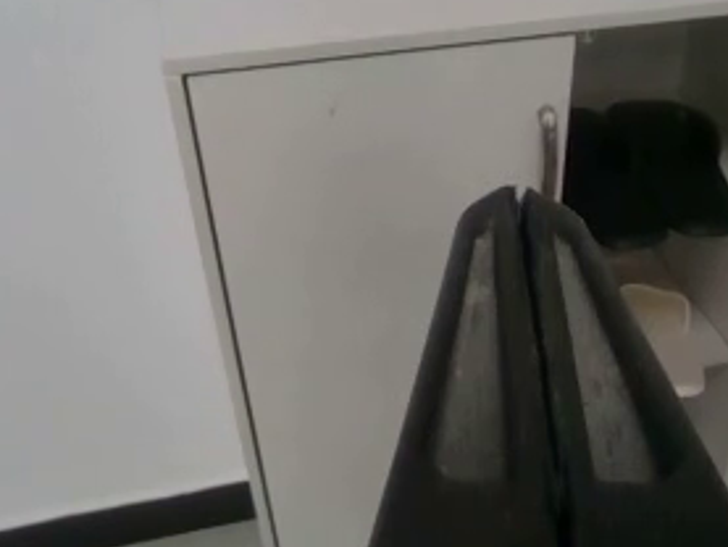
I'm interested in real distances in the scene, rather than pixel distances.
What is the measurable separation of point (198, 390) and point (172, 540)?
0.27m

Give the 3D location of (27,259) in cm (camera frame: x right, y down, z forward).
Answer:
(-35.7, -1.6, 96.4)

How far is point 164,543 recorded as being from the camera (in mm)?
1254

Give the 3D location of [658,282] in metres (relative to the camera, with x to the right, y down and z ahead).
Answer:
(0.364, 0.012, 1.028)

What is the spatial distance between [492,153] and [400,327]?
0.17m

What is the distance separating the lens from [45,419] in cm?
110.7

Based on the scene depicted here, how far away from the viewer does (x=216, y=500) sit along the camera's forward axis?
1.24 meters

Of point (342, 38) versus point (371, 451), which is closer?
point (342, 38)

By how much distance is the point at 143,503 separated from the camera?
122.1cm

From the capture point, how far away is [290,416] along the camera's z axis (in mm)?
734

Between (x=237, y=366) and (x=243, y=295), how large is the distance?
0.06 metres

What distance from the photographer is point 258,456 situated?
0.75 meters

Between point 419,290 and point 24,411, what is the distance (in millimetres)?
631

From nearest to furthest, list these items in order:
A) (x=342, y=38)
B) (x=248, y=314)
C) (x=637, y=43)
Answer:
(x=342, y=38) → (x=248, y=314) → (x=637, y=43)

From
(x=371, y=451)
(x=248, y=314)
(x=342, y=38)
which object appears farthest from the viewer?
(x=371, y=451)

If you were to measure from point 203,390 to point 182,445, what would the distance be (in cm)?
10.2

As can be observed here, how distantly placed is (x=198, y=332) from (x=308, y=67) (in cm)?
57.9

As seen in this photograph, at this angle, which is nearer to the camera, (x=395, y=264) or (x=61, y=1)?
(x=395, y=264)

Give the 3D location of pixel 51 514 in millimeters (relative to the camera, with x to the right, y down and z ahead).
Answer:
(-414, 323, 1205)

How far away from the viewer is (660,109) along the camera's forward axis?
33.86 inches

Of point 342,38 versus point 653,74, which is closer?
point 342,38

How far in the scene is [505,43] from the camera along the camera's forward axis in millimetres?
568

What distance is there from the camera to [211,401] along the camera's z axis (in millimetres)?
1137
